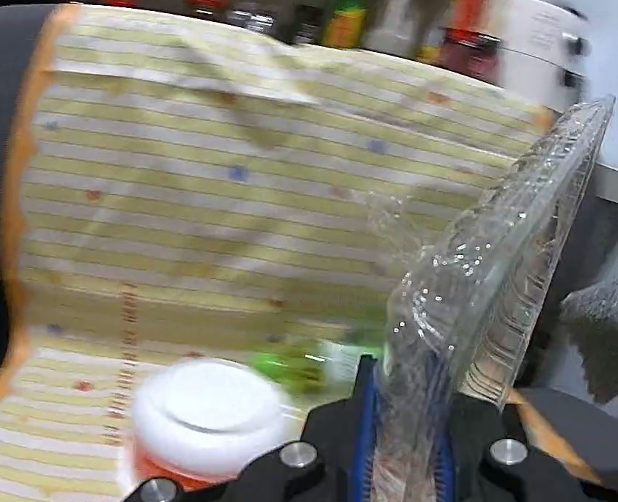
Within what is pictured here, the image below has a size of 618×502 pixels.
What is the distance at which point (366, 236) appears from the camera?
0.443 m

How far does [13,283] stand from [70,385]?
11.9 centimetres

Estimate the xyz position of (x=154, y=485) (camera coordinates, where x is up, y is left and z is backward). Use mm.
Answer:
(-41, 30, -71)

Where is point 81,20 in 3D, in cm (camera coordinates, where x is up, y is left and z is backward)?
(23.0, 24.5, -37.8)

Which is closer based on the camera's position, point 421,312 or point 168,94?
point 421,312

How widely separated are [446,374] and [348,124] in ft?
1.206

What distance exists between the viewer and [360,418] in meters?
0.090

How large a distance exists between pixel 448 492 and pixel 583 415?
0.503 meters

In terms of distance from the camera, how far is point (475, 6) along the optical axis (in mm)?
634

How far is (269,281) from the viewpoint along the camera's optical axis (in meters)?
0.442

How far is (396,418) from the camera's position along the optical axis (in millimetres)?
99

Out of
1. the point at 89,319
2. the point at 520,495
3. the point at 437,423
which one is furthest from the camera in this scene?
the point at 89,319

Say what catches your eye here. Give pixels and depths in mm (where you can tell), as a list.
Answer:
- clear plastic container [493, 277]
- yellow striped cover [226, 204]: 420 mm

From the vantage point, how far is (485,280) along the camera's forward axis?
89 millimetres

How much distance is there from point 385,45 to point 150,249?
1.911 feet

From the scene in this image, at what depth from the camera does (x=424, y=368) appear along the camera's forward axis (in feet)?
0.303

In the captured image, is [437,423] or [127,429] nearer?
[437,423]

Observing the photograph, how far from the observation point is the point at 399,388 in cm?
9.8
